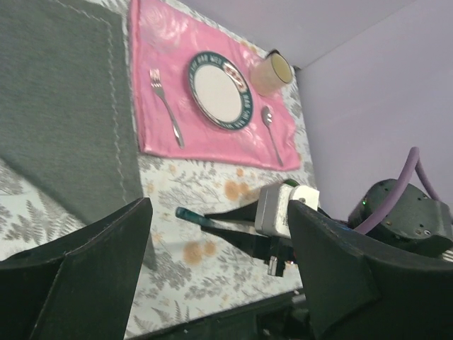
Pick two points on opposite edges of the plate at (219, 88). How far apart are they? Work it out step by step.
Physical size ≈ 19.8 cm
Opposite edges: (197, 54), (243, 126)
Apparent size = √((243 − 197)² + (126 − 54)²) = 85 px
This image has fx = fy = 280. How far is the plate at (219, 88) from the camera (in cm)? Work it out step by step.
Depth = focal length × physical size / apparent size = 280 × 19.8 / 85 = 65.2 cm
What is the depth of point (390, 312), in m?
0.062
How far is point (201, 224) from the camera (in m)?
0.348
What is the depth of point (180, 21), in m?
0.624
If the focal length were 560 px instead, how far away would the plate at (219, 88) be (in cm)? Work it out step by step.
Depth = focal length × physical size / apparent size = 560 × 19.8 / 85 = 130.4 cm
